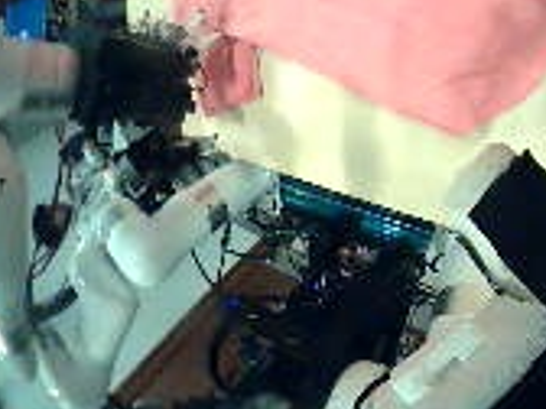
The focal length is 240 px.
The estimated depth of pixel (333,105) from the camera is 29.4 centimetres.
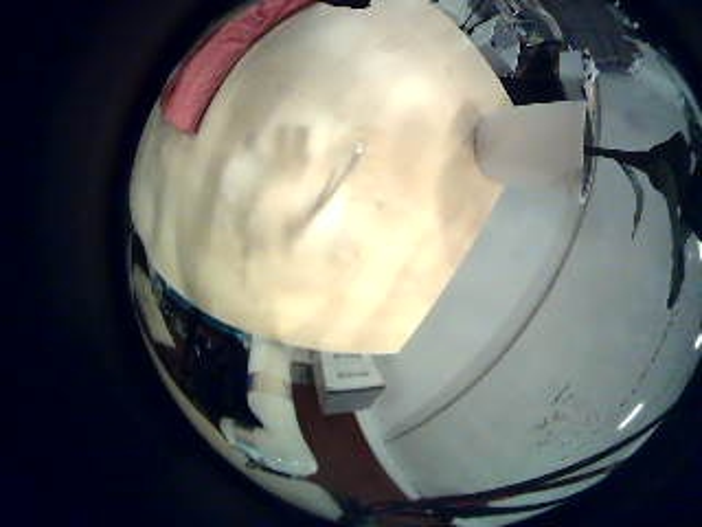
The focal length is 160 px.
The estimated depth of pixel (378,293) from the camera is 31.4 centimetres.
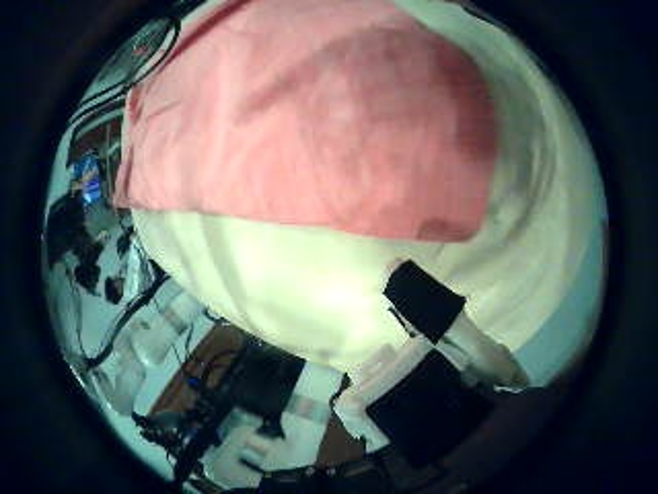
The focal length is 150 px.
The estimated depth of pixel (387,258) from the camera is 11.2 centimetres.
